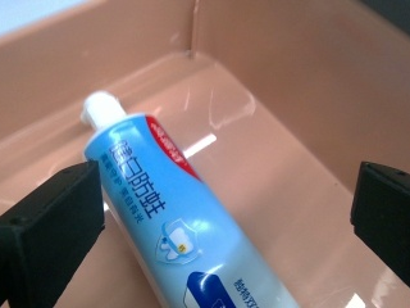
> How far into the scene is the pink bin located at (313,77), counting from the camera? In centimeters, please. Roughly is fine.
13 cm
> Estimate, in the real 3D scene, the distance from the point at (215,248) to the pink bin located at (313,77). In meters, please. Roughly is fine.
0.09 m
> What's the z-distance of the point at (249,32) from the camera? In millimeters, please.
149 mm
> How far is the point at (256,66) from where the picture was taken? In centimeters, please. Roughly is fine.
16 cm
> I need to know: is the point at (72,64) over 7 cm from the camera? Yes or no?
Yes
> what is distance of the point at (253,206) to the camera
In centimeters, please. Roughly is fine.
15 cm
